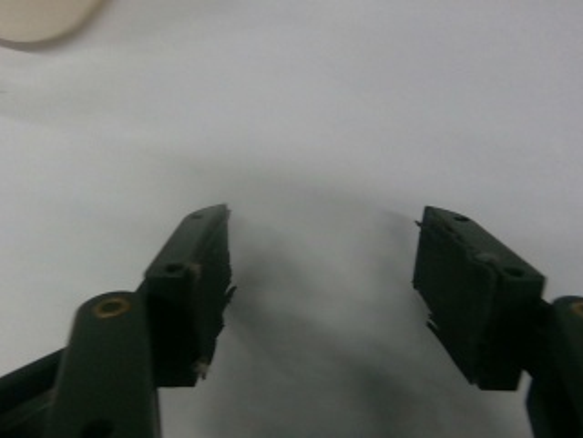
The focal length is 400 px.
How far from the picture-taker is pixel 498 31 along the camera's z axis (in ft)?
0.580

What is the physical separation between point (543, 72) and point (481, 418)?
0.462 feet

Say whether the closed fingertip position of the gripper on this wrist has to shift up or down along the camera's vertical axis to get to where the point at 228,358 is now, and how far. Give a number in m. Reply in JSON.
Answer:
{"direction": "down", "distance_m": 0.036}

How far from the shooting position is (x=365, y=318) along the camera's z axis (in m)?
0.127

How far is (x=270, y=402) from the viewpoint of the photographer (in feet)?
0.385

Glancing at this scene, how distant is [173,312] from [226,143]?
0.089 metres

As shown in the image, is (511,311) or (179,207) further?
(179,207)

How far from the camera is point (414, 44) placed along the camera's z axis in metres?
0.172

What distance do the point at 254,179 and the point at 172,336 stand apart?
79 mm

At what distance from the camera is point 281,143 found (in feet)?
0.489

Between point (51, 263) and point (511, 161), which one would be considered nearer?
point (51, 263)

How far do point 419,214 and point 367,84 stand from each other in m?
0.059

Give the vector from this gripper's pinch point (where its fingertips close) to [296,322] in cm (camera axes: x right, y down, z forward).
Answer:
(-0.5, 2.6, 1.3)

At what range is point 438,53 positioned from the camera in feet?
0.558

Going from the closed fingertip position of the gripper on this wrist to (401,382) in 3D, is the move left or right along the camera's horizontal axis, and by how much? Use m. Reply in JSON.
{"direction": "right", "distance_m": 0.027}

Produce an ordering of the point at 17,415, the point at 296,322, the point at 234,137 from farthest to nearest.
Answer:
the point at 234,137 > the point at 296,322 > the point at 17,415

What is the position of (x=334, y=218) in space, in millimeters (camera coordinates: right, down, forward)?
(15, 0, 139)

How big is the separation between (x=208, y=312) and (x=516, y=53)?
0.565 feet

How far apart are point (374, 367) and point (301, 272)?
0.037 meters

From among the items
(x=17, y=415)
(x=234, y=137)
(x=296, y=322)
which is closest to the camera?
(x=17, y=415)

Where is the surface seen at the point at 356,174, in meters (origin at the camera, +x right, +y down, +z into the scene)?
(0.024, -0.016, 0.145)

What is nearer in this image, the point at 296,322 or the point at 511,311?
the point at 511,311

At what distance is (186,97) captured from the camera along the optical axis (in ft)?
0.509

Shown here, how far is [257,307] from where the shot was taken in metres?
0.126

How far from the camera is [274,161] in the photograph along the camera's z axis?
0.478 ft

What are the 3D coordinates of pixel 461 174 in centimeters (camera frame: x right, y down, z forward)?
(6.3, -1.6, 14.7)

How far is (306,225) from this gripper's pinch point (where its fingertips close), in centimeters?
2.5
